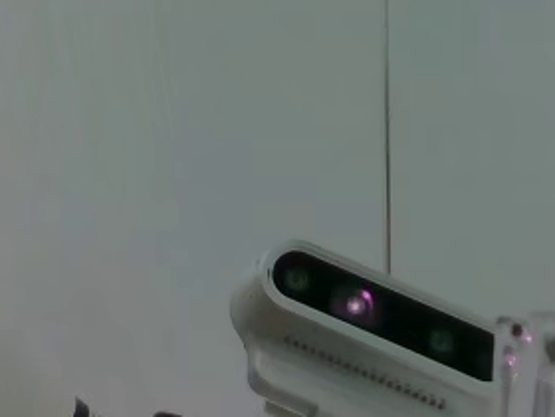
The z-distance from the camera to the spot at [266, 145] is 74.7 centimetres.
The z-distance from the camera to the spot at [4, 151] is 75.2 centimetres.
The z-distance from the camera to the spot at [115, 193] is 75.3 centimetres.
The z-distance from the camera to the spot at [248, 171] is 74.9 centimetres.
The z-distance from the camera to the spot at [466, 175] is 74.6 centimetres.
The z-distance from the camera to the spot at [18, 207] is 75.5 centimetres.
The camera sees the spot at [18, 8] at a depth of 74.2 centimetres.
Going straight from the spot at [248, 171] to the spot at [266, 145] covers 2.0 centimetres.
